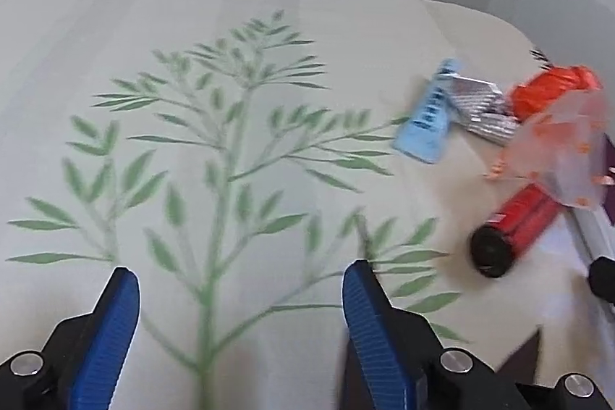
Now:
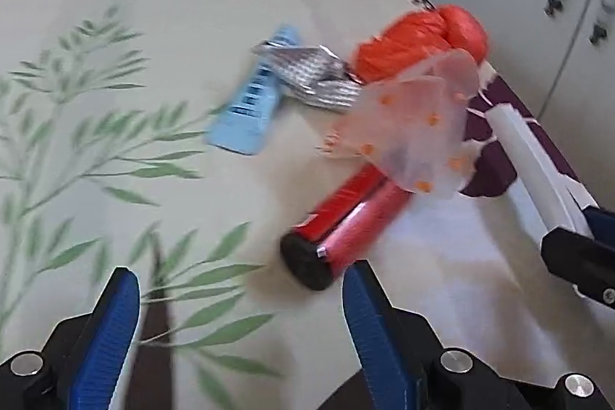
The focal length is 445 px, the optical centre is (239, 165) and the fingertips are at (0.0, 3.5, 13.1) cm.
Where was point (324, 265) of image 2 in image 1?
[510, 254]
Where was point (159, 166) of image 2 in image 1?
[356, 160]
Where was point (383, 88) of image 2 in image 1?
[539, 124]
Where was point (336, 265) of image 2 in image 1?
[516, 256]
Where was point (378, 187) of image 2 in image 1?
[542, 201]
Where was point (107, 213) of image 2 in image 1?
[314, 192]
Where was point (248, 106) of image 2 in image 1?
[427, 122]
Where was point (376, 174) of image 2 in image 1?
[538, 191]
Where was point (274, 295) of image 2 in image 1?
[460, 279]
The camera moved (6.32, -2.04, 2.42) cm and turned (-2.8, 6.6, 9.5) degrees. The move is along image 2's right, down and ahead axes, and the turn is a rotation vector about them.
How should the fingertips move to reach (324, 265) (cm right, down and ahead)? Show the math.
In image 1: (510, 254)
Lens distortion: too large to triangulate
Depth ~ 13.4 cm
Right of the camera = (x - centre x) * depth / focal length = (324 - 239) * 13.4 / 445 = 2.6 cm
Down from the camera = (y - centre y) * depth / focal length = (265 - 165) * 13.4 / 445 = 3.0 cm
Offset = (right, down, depth) - fingertips = (2.6, 3.0, 13.4) - (0.0, 3.5, 13.1) = (2.6, -0.5, 0.3) cm
Between the fingers? maybe
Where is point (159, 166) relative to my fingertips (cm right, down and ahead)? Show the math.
In image 1: (356, 160)
Lens distortion: small
With the camera's turn undone = (356, 160) rotated by (2.8, -6.6, -9.5) degrees = (299, 124)
Parallax in x = 299 - 159 = 140 px
Pixels from centre = 299 - 239 = 60 px
Depth = (focal length * move right - pixels from centre * move ahead) / parallax = (445 * 6.32 - 60 * 2.42) / 140 = (2812.4 - 145.2) / 140 = 2667.2 / 140 = 19.1 cm
Right of the camera = (x - centre x) * depth / focal length = (159 - 239) * 19.1 / 445 = -3.4 cm
Down from the camera = (y - centre y) * depth / focal length = (166 - 165) * 19.1 / 445 = 0.0 cm
Offset = (right, down, depth) - fingertips = (-3.4, 0.0, 19.1) - (0.0, 3.5, 13.1) = (-3.4, -3.5, 6.0) cm
Between the fingers? no
